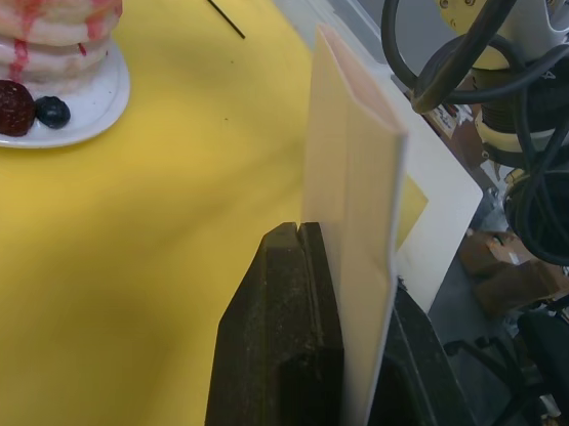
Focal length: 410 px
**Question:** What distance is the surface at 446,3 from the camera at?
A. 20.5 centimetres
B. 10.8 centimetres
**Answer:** A

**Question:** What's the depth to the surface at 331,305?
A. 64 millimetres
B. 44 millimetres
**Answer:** A

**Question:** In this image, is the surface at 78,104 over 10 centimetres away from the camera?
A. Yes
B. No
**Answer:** A

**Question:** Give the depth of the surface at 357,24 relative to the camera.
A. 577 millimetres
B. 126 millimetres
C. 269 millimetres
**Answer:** A

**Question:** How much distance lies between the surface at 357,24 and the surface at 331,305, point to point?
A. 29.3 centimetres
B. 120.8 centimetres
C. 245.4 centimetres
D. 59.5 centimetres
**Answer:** D

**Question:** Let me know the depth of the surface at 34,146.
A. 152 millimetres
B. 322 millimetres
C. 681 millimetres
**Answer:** A

